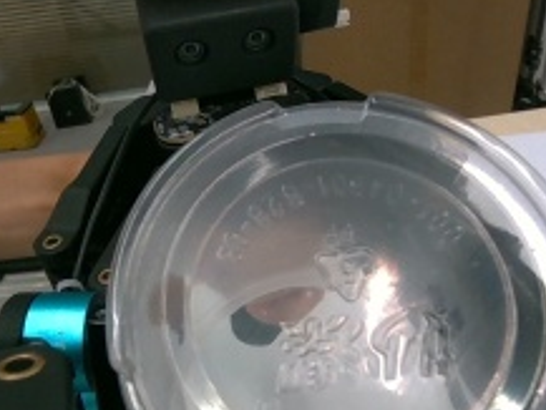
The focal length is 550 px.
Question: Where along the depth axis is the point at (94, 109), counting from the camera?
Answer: ~79.8 in

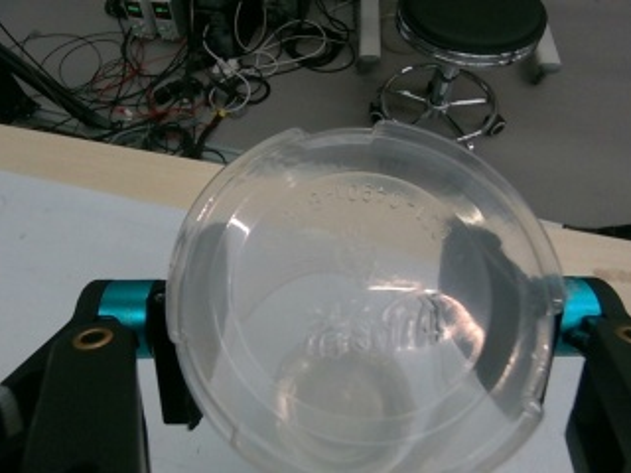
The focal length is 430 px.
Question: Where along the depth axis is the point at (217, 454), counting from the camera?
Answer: ~11.6 in

